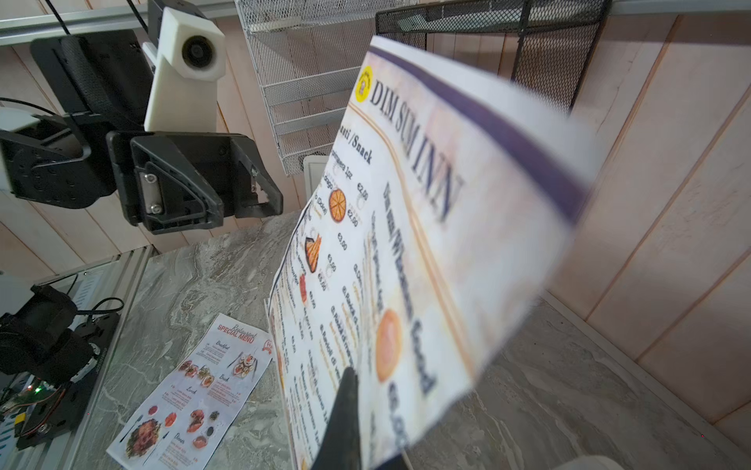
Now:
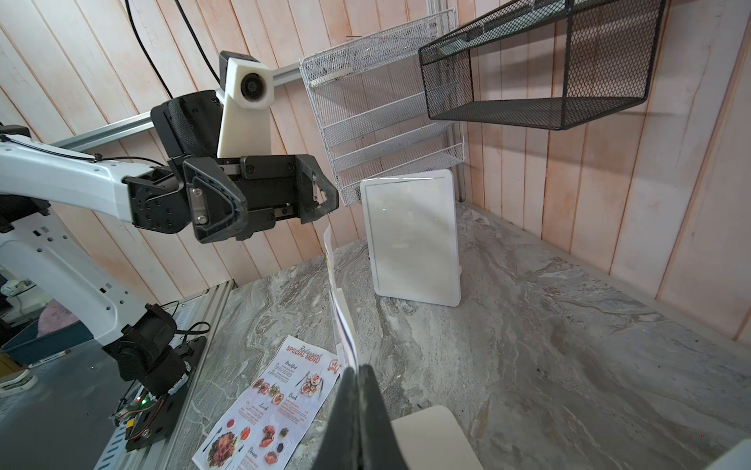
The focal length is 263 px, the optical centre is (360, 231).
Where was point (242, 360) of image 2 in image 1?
[165, 340]
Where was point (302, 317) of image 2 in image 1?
[236, 293]
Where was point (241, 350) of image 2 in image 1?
[163, 329]
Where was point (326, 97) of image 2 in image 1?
[268, 45]
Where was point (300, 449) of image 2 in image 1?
[232, 430]
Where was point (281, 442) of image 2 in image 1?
[210, 425]
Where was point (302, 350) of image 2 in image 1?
[235, 329]
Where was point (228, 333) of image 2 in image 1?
[147, 309]
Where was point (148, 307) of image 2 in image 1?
[35, 289]
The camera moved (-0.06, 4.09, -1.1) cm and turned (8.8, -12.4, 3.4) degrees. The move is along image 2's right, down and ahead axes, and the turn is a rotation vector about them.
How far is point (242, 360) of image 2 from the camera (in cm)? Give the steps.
Same point in image 1: (165, 340)
Lens distortion: small, but non-square pixels can throw off triangulation
Depth ≈ 50.0 cm
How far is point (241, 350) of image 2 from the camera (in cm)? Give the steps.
Same point in image 1: (163, 329)
Lens distortion: small, but non-square pixels can throw off triangulation
Depth ≈ 52.5 cm
